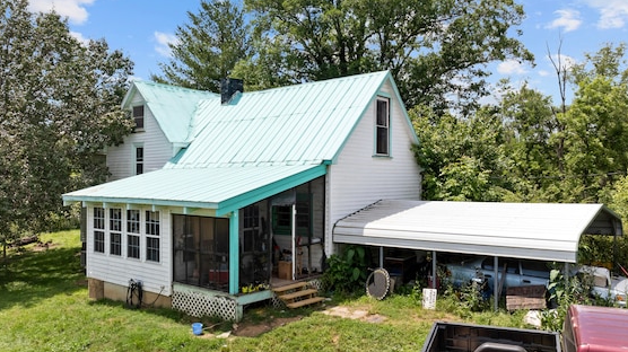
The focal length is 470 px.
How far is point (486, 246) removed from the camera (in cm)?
1175

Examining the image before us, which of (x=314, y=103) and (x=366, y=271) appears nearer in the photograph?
(x=366, y=271)

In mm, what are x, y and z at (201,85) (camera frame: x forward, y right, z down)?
(41482, -10025, -8099)

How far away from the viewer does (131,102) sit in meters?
20.5

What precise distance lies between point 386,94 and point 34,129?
45.0ft

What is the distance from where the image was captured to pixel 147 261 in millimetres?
13152

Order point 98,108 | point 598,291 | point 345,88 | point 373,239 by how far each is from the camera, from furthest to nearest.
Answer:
1. point 98,108
2. point 345,88
3. point 373,239
4. point 598,291

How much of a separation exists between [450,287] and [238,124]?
10131 millimetres

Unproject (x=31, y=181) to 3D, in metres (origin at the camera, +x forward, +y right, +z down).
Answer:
(17.31, -10.65, 0.19)

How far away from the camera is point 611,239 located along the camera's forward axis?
15.9m

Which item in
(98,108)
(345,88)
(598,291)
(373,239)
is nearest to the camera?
(598,291)

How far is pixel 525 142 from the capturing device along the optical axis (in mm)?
33023

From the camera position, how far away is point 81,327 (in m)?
11.3

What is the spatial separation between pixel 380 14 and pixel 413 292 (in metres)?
23.5

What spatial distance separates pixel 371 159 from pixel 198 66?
96.4 ft

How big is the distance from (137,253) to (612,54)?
37313 millimetres

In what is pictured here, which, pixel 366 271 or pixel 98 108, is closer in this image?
pixel 366 271

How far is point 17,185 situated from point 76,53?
678cm

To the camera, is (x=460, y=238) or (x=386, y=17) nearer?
(x=460, y=238)

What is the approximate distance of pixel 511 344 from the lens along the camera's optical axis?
7.00 m

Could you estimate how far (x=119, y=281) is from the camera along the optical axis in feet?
45.8

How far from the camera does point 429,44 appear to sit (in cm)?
3315

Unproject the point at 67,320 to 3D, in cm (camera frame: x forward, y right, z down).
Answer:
(1203, -645, 379)
